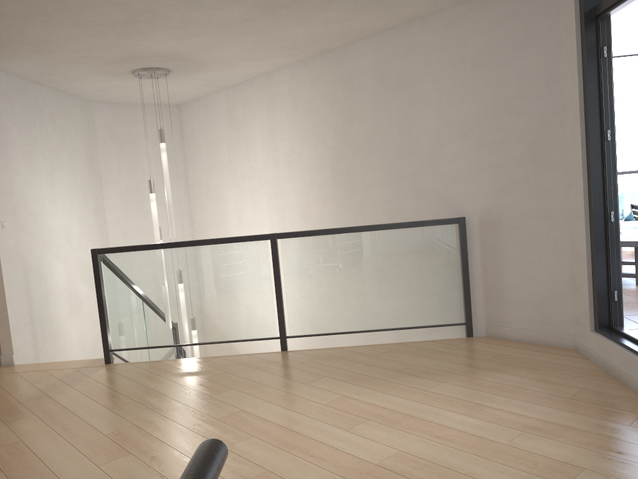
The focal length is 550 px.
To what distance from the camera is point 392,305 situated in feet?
15.2

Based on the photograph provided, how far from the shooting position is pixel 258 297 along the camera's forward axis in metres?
4.67

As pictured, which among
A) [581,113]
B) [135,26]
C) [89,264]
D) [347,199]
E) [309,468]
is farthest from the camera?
[89,264]

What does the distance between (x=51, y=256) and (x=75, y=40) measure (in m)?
2.35

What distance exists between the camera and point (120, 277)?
471cm

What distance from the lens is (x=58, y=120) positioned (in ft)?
20.2

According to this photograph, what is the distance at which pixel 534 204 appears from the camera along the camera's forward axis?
414 cm

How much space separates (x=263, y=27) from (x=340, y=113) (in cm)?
127

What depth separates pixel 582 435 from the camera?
108 inches

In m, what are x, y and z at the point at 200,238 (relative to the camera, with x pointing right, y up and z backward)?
(-1.69, 0.01, -7.85)

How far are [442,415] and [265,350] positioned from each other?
13.6 ft

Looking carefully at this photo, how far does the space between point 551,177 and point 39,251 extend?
4795 millimetres

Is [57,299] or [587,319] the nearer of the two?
[587,319]

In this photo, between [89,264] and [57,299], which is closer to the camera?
[57,299]

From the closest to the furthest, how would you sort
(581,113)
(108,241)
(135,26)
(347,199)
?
(581,113)
(135,26)
(347,199)
(108,241)

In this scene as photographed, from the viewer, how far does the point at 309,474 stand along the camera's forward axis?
2.59 metres

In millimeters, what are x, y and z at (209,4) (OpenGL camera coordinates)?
(-774, 1665, -3911)

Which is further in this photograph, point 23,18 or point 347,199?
point 347,199

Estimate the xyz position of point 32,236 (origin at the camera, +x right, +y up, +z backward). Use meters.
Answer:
(-2.83, 0.03, -5.46)

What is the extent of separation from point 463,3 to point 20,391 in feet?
15.0

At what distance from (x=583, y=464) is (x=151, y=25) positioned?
405 cm

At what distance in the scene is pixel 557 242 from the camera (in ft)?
13.3

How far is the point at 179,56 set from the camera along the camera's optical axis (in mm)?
5230
